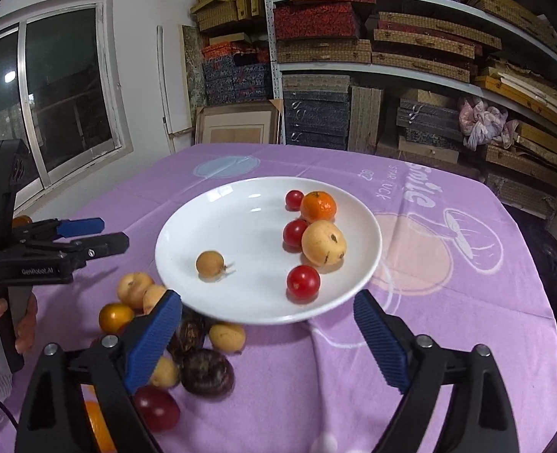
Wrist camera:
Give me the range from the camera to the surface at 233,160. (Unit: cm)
Maybe 58.2 cm.

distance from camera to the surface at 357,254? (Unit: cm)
The camera is 24.5 cm from the surface at 357,254.

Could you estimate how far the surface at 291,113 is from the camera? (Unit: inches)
I'd say 51.6 in.

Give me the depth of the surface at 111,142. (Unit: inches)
It's roughly 44.8 in from the lens.

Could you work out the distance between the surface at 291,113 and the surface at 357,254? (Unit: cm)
It comes to 128.2 cm.

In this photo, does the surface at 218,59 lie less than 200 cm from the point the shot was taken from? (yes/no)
Yes

